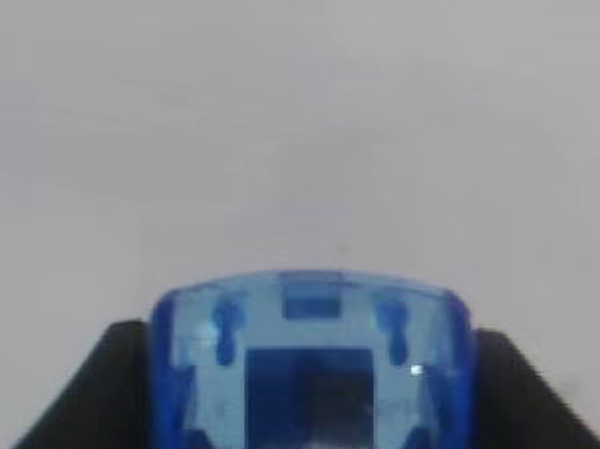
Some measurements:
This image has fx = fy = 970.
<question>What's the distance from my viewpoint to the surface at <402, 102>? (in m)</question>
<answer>0.238 m.</answer>
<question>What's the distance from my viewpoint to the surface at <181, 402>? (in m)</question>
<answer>0.110 m.</answer>
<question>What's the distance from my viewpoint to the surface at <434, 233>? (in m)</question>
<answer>0.249 m.</answer>
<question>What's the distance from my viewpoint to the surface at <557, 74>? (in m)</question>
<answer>0.240 m.</answer>
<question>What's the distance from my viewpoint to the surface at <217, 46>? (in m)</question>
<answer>0.229 m.</answer>
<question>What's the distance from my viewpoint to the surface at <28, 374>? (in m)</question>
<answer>0.249 m.</answer>
